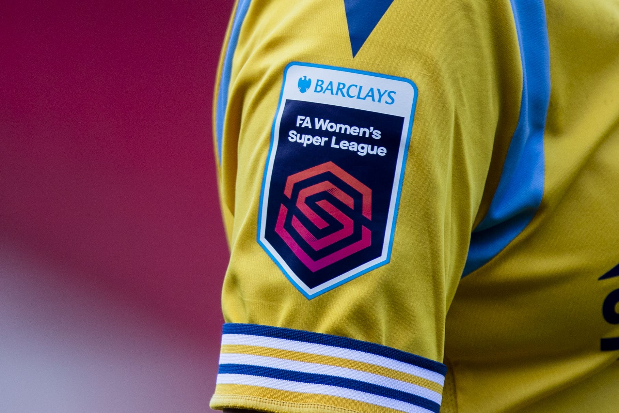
Input: Tell me how wide the pink and red s emblem at pixel 327,210 is.
Options: 3.9 cm | 6.6 cm
Output: 3.9 cm
Input: Tell me how wide the fa women's super league badge is.
Options: 5.8 cm | 3.8 cm
Output: 5.8 cm
Input: real length of the fa women's super league badge?
Options: 9.8 cm | 5.9 cm
Output: 9.8 cm
Input: Quick one: depth of the pink and red s emblem at pixel 327,210?
Options: 147.8 cm | 74.3 cm | 37.3 cm | 294.2 cm
Output: 37.3 cm
Input: Tell me the distance from the viewpoint to the fa women's super league badge.
Options: 54.7 cm | 118.3 cm | 80.5 cm | 37.2 cm
Output: 37.2 cm
